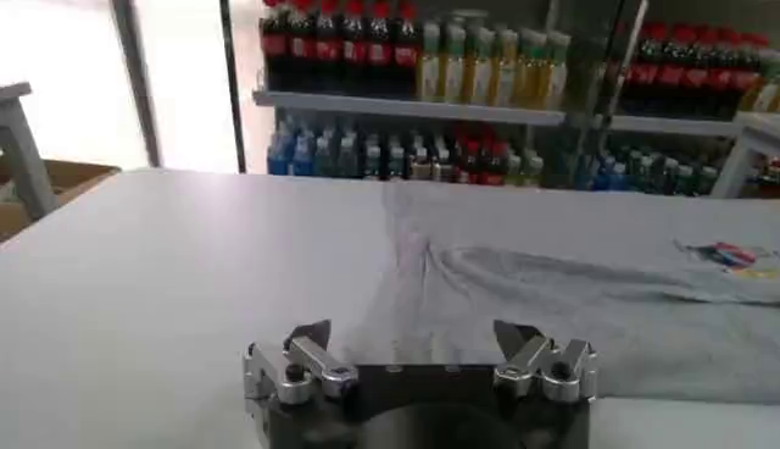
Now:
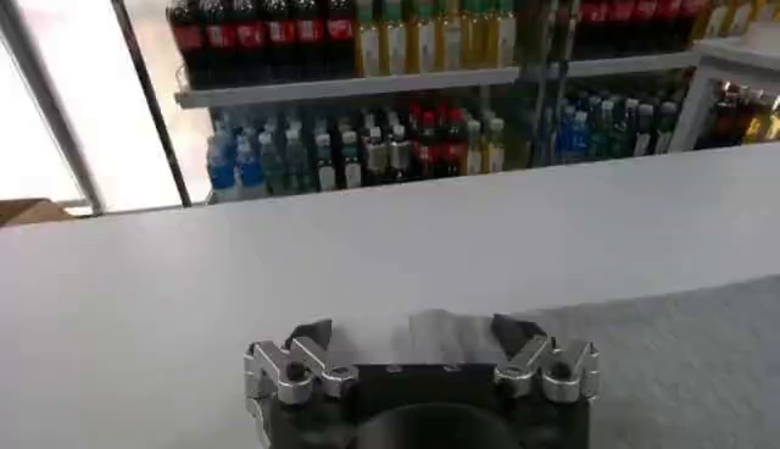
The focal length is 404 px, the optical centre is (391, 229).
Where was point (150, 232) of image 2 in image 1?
[244, 186]
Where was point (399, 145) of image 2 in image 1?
[441, 167]
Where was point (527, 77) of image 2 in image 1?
[571, 123]
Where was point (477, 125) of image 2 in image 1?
[517, 160]
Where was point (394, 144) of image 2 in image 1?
[437, 166]
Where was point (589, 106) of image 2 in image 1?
[629, 159]
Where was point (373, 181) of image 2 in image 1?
hidden
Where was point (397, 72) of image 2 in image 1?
[451, 101]
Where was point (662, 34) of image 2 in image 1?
[709, 102]
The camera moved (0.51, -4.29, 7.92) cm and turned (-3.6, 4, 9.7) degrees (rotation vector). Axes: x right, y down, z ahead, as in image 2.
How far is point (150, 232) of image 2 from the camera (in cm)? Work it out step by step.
In image 1: (244, 186)
Lens distortion: small
With the camera's turn undone = (244, 186) rotated by (3.6, -4, -9.7) degrees = (203, 187)
Disparity in x = 203 − 150 = 53 px
Pixels from centre = 203 − 391 = -188 px
Depth = (focal length × move right − pixels from centre × move ahead) ÷ disparity = (404 × 0.51 − (-188) × 7.92) ÷ 53 = (206.04 − (-1488.96)) ÷ 53 = 1695 ÷ 53 = 32.0 cm
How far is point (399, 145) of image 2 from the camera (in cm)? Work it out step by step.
In image 1: (441, 167)
Lens distortion: small
With the camera's turn undone = (441, 167) rotated by (3.6, -4, -9.7) degrees = (400, 136)
Disparity in y = 136 − 145 = -9 px, too small to triangulate
Depth ≈ 113.6 cm
